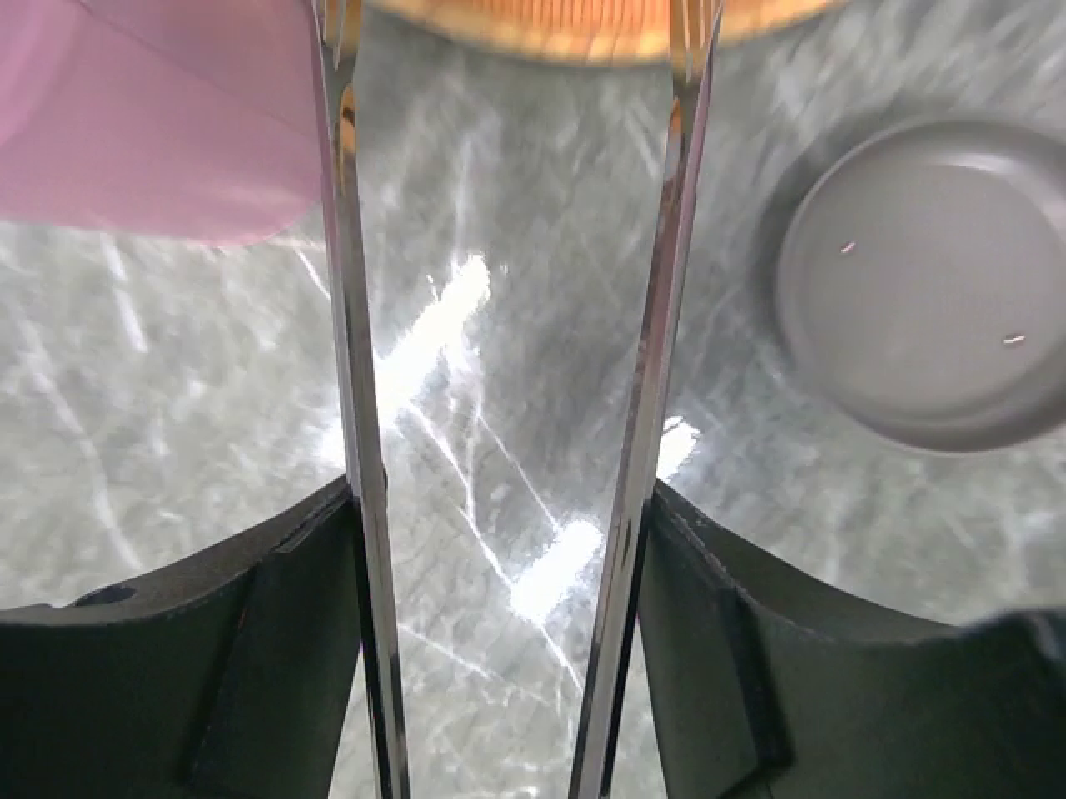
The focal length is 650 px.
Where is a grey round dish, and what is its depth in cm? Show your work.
Location: (923, 262)
Edge pixels: (921, 120), (921, 448)
Span in pixels = 448 - 120 = 328 px
Physical span ≈ 11.3 cm
Distance from the camera = focal length × physical span / span in pixels = 650 × 11.3 / 328 = 22.4 cm
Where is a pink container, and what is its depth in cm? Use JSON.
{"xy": [157, 117], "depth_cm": 15.1}
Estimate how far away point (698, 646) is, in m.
0.086
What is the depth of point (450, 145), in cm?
24.0
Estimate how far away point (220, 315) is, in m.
0.257
